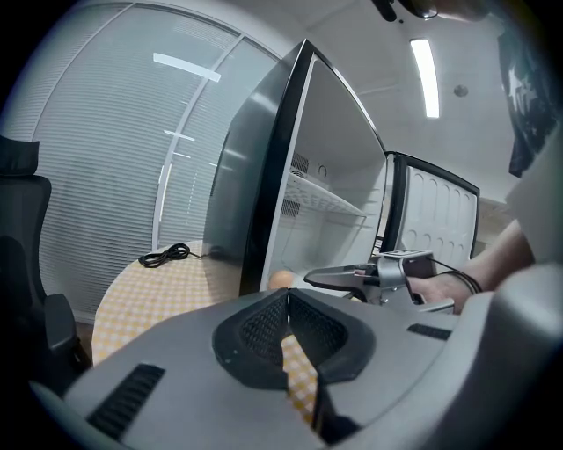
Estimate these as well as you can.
Is the egg at 280,280 less than 20 in from the camera?
A: Yes B: No
A

What's the range from the camera to the point at 274,109?
A: 8.5 in B: 32.7 in C: 16.7 in D: 4.4 in
D

Answer this for the image: the point at 267,244 closer to the camera than the point at 379,311?
A: No B: Yes
A

Please compare the point at 348,124 and the point at 339,216 and say which is nearer to the camera.
A: the point at 339,216 B: the point at 348,124
B

I'd like to know which is nearer the camera: the point at 386,155 or the point at 263,119.
A: the point at 263,119 B: the point at 386,155
A

